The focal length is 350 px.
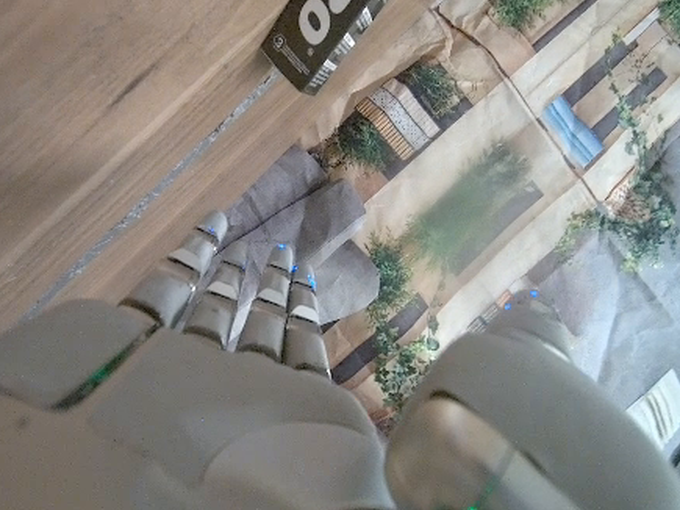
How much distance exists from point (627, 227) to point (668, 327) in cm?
17.3

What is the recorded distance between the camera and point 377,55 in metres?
0.584

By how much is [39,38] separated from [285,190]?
473 millimetres

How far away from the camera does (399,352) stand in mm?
579

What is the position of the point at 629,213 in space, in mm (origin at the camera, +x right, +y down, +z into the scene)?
(508, -66, 718)

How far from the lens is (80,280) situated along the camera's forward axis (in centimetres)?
27.8

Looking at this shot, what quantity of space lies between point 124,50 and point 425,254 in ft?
1.725

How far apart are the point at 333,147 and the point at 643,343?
0.624 m

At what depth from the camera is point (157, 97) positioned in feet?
0.628

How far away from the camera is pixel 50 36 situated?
11.4cm

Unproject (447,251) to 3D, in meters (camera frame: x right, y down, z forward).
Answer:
(0.176, -0.005, 0.625)

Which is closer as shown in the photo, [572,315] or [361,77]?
[361,77]

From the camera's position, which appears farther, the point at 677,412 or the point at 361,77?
the point at 677,412

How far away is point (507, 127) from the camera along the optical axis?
0.674 meters

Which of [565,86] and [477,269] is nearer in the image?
[477,269]

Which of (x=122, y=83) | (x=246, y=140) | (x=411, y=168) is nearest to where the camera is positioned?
(x=122, y=83)

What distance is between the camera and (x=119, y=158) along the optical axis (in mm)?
202

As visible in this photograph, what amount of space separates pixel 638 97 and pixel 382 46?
1.751ft

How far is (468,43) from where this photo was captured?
26.80 inches

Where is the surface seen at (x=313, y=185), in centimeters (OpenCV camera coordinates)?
(-4.9, -10.8, 59.2)

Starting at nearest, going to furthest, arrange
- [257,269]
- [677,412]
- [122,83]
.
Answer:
1. [122,83]
2. [257,269]
3. [677,412]

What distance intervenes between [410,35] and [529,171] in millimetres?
300

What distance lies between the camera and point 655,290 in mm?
702
